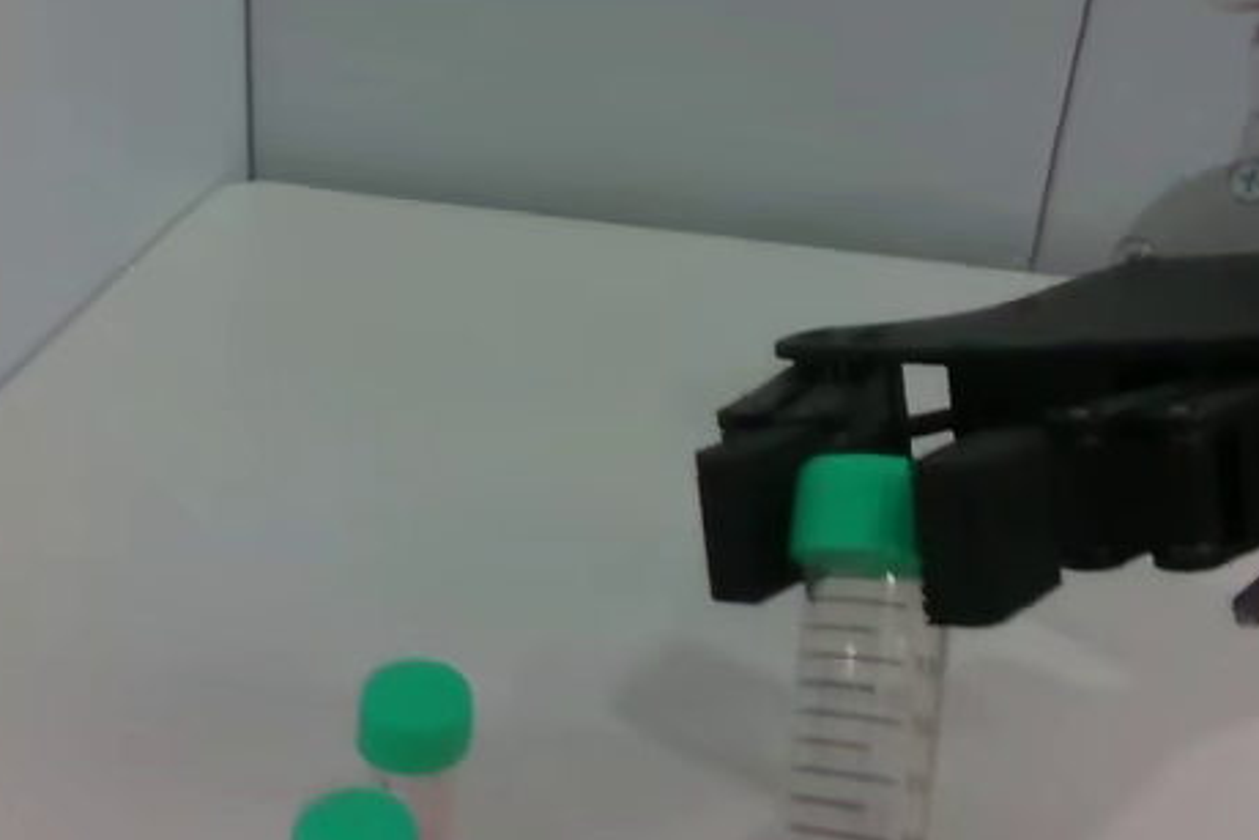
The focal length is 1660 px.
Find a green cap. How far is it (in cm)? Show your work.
Pixel: (414, 712)
Endpoints: (359, 716), (472, 716)
Size in the image = 472 - 359 = 113 px
True size ≈ 2.0 cm
Distance from the camera = focal length × true size / size in the image = 1660 × 2.0 / 113 = 29.4 cm
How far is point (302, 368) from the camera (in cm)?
64.2
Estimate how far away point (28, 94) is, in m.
0.595
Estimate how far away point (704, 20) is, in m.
0.742
